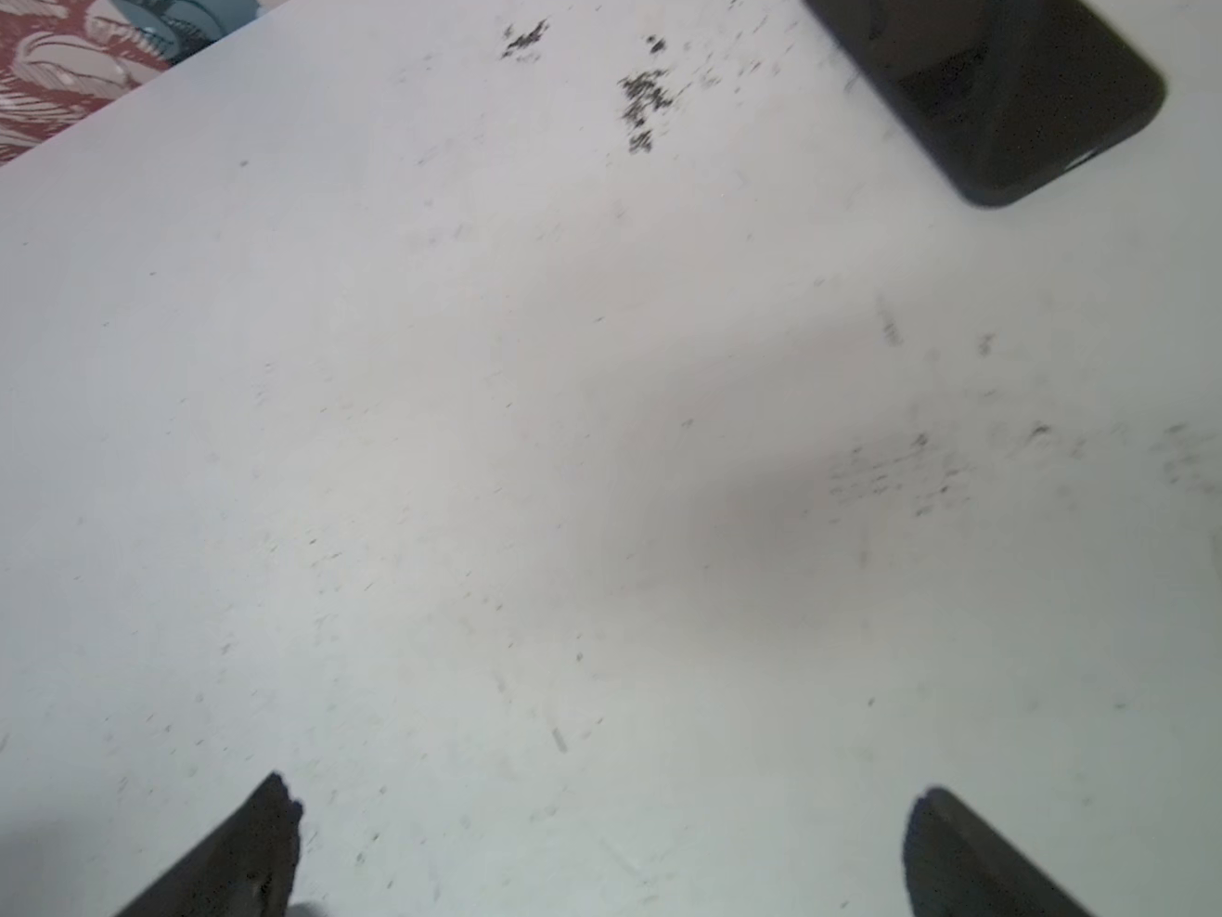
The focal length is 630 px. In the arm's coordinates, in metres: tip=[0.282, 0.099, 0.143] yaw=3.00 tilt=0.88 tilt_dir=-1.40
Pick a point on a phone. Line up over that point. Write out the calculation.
Phone: at (1010, 80)
Where the gripper would land: (731, 758)
Offset right in the image ≈ 0.127 m
Offset up in the image ≈ 0.229 m
Image right, in the arm's axes = (cos(yaw), sin(yaw)) = (cos(3.00), sin(3.00)) = (-0.990, 0.141)
Image up, in the arm's axes = (-sin(yaw), cos(yaw)) = (-0.141, -0.990)
Move = offset right × image right + offset up × image up = 0.127 × (-0.990, 0.141) + 0.229 × (-0.141, -0.990) = (-0.158, -0.209) m
Goal = tip + move = (0.282, 0.099) + (-0.158, -0.209) = (0.124, -0.110) m
Distance to move = √((-0.158)² + (-0.209)²) = 0.262 m
Already lined up (within 0.02 m)? 0.262 ≥ 0.02, so no
